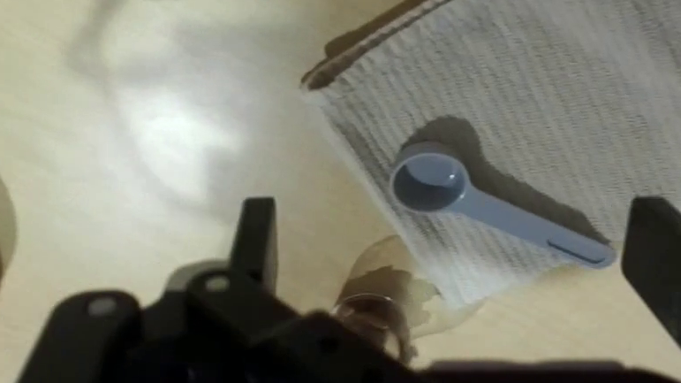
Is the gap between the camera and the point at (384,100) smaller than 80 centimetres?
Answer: yep
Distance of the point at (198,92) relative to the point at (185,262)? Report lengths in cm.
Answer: 13.0 centimetres
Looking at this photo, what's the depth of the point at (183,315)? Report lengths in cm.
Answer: 11.3 centimetres
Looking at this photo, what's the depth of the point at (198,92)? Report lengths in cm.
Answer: 35.9 centimetres
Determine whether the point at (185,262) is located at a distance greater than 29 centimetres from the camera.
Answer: yep
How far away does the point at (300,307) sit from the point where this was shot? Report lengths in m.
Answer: 0.451 metres
